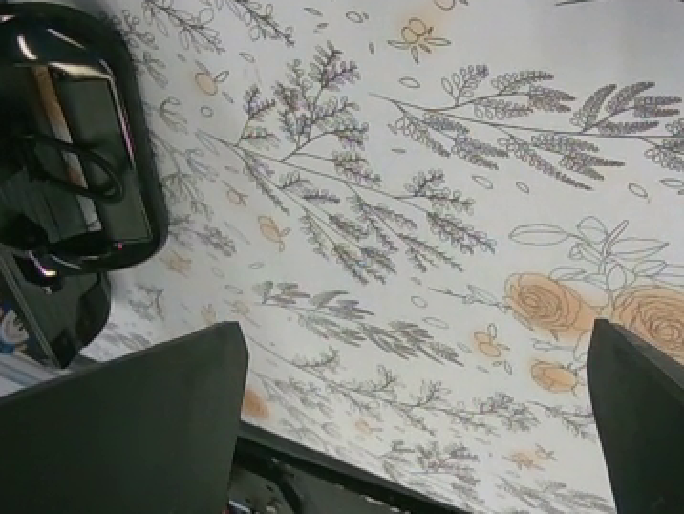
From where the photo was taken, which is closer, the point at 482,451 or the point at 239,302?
the point at 482,451

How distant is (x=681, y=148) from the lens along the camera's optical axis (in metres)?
0.177

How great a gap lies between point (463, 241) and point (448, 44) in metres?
0.073

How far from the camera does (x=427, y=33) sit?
19.8cm

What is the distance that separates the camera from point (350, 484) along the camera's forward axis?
1.517ft

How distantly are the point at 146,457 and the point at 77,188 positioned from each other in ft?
0.748

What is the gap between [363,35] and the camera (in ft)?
0.695

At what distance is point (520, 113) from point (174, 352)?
0.393ft

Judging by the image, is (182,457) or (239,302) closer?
(182,457)

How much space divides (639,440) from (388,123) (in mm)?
140

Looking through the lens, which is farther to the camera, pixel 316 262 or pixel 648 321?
pixel 316 262

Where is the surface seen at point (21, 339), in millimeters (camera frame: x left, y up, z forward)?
(169, -44, 419)

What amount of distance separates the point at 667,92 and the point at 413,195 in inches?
3.75

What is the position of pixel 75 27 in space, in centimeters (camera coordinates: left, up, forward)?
(8.9, 7.7, 26.2)

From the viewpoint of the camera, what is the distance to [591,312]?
0.770 ft

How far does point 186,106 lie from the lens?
0.932 feet

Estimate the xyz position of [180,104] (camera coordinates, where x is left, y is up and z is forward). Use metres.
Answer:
(0.059, 0.057, 0.285)

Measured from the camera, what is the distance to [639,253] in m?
0.207

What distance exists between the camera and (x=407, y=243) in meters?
0.265

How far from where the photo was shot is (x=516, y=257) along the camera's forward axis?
237 mm

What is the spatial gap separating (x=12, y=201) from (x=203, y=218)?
8.1 cm

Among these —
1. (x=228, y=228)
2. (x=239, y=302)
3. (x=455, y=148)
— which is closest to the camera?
(x=455, y=148)

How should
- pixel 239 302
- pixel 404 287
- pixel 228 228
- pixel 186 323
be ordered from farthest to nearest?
1. pixel 186 323
2. pixel 239 302
3. pixel 228 228
4. pixel 404 287
